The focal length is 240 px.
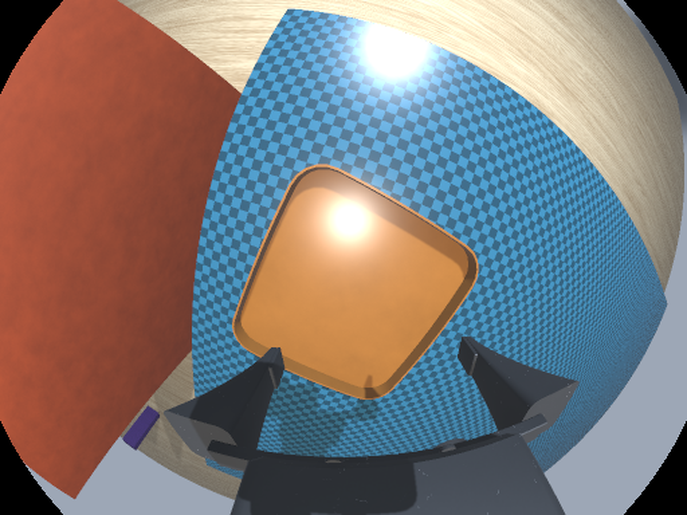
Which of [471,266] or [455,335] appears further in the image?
[455,335]

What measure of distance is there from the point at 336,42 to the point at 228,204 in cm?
23.2

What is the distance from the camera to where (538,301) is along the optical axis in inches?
10.64

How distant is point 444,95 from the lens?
0.683 feet

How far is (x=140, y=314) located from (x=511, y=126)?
910mm

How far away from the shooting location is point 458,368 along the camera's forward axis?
0.300 meters

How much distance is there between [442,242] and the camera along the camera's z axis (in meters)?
0.250

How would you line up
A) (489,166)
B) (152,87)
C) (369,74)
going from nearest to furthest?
(369,74) → (489,166) → (152,87)

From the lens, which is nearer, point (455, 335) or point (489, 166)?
point (489, 166)

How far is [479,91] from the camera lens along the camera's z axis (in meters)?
0.203

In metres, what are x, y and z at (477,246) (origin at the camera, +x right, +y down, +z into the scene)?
(0.160, -0.014, 0.253)

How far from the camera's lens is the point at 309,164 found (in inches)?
9.26

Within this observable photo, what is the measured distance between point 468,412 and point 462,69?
0.541m

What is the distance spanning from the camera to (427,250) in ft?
0.829

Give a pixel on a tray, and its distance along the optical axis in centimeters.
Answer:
(350, 284), 26.5 centimeters

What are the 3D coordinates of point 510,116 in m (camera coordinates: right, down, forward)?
(0.210, -0.178, 0.207)

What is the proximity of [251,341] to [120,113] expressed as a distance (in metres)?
0.487

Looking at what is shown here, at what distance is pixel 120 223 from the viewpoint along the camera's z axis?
35.5 cm
